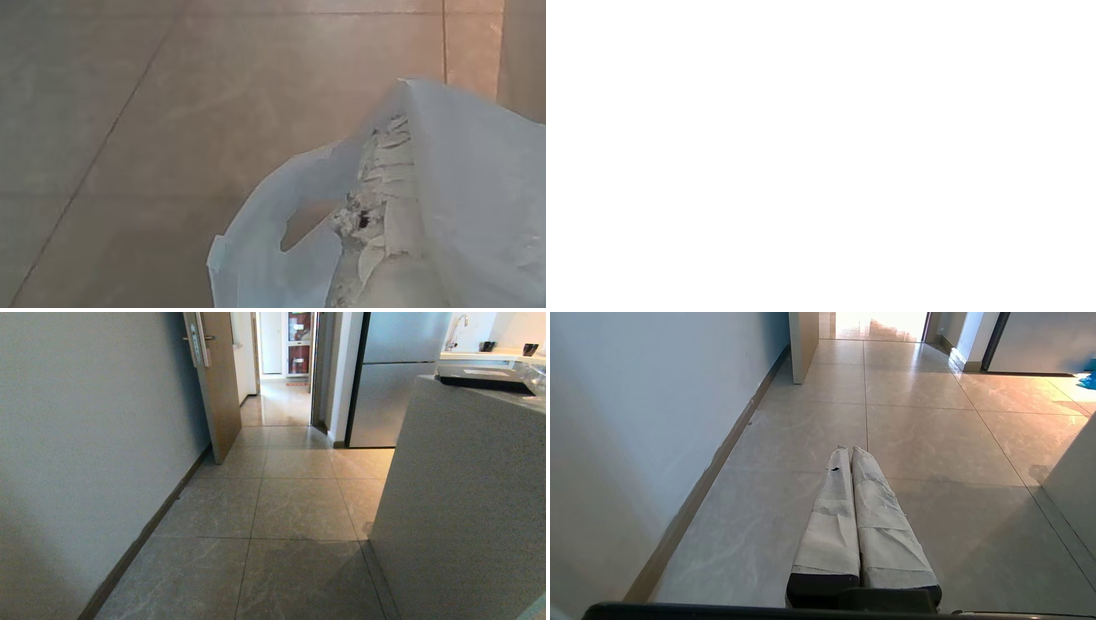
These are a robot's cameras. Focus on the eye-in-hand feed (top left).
(1) Who's closer to the camera, pixel (424, 33) or pixel (155, 226)?
Solution: Pixel (155, 226)
(2) Pixel (275, 36) is how far from the camera (cm)?
Solution: 149 cm
(3) Is it more than 300 cm from the camera to pixel (318, 29)? True or false?
Solution: False
